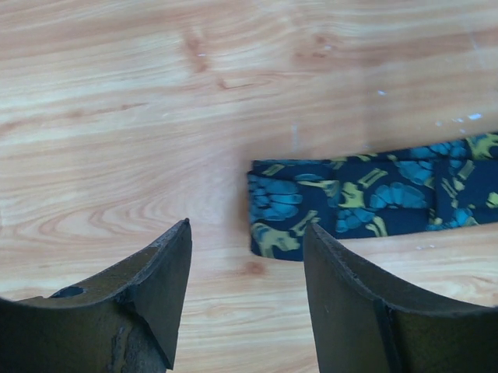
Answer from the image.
Input: On which side, left or right, of the fingers is the blue-patterned fabric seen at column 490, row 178?
Output: right
Input: From the tips of the fingers, how far forward along the approach axis is the blue-patterned fabric?
Output: 7.3 cm
